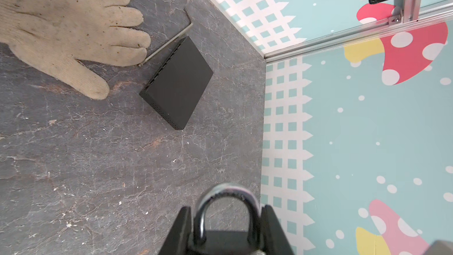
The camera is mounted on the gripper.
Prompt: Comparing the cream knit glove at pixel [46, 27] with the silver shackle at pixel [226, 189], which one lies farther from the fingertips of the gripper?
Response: the cream knit glove

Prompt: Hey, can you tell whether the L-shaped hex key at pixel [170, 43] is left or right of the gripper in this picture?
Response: left

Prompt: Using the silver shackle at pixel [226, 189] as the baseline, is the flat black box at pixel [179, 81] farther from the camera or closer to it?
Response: farther

